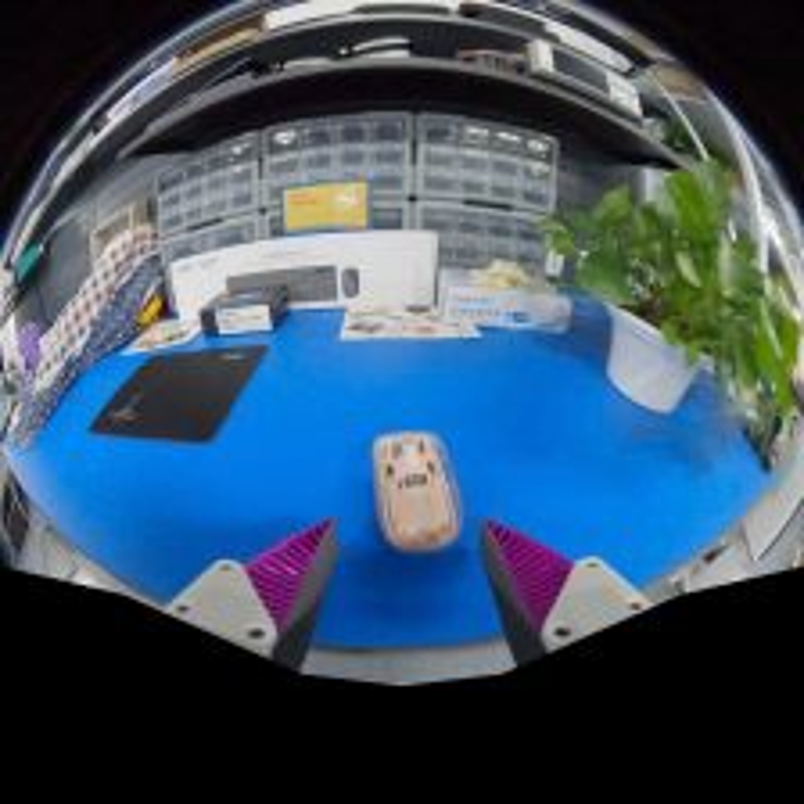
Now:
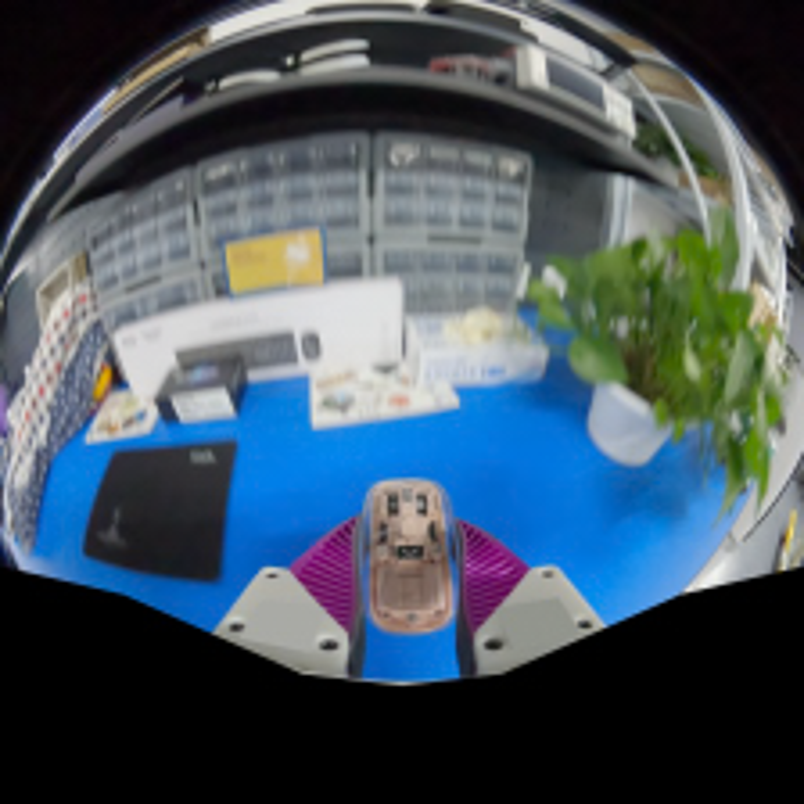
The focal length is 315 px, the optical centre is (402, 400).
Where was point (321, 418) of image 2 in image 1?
[349, 335]
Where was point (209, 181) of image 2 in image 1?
[275, 142]
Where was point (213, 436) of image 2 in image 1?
[247, 343]
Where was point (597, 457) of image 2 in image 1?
[618, 402]
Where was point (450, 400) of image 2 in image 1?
[473, 334]
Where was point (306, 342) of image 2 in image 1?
[346, 277]
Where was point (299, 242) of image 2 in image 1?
[348, 191]
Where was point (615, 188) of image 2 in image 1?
[646, 179]
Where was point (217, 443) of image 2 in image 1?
[249, 347]
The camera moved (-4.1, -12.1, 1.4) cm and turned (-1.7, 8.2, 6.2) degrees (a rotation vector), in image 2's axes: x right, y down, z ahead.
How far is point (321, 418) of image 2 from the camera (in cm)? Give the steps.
In image 1: (349, 335)
Lens distortion: small
Corrected for the turn = (349, 335) rotated by (1.7, -8.2, -6.2) degrees = (293, 331)
Shift in y = 331 - 418 = -87 px
Pixels from centre = 331 - 400 = -69 px
Depth = (focal length * move down - pixels from centre * move ahead) / shift = (315 * (-12.1) - (-69) * 1.4) / (-87) = (-3811.5 - (-96.6)) / (-87) = -3714.9 / (-87) = 42.7 cm
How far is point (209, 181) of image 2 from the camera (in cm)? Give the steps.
In image 1: (275, 142)
Lens distortion: too large to triangulate
Depth by eye ≈ 32.3 cm
